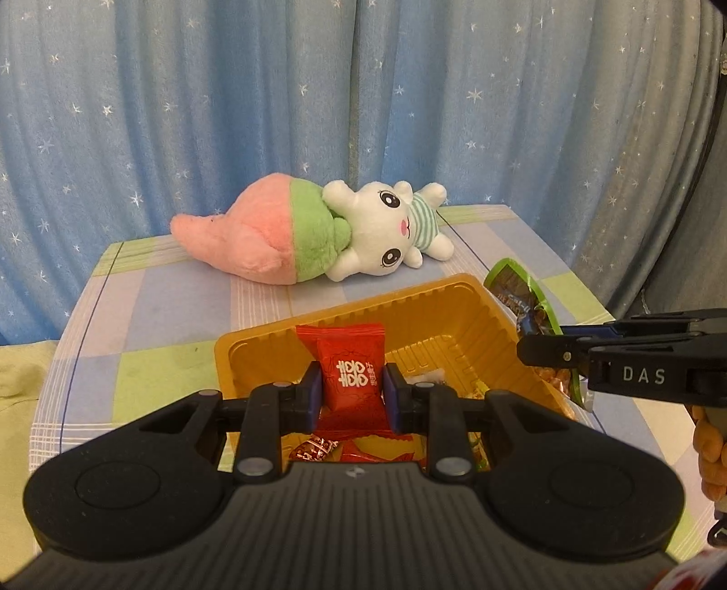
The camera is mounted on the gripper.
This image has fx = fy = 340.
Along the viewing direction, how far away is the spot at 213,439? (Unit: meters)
Close to 0.078 m.
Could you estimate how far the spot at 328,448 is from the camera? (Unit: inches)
That's 10.6 in.
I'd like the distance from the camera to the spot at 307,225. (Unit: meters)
Roughly 0.379 m from the viewpoint.
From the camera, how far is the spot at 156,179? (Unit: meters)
I'd estimate 0.520 m.
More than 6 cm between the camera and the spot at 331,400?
yes
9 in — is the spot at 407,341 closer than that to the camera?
no
